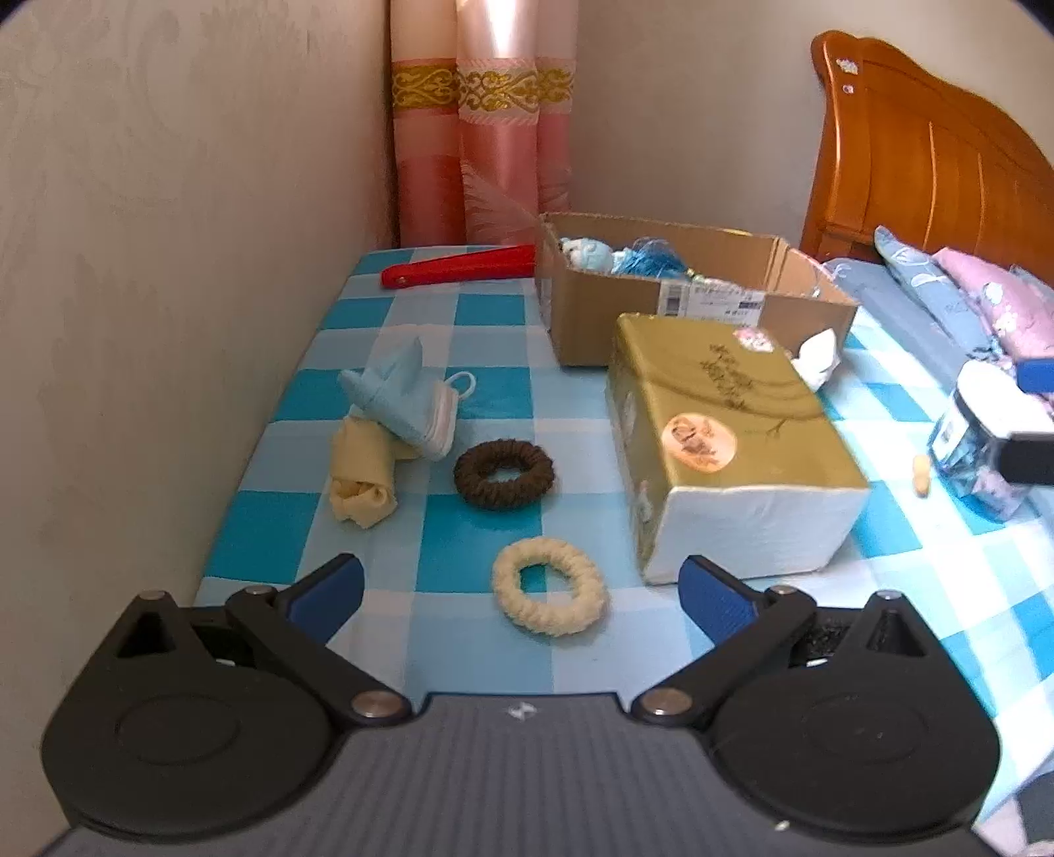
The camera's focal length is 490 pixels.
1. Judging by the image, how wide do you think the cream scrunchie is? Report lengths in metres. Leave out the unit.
0.042
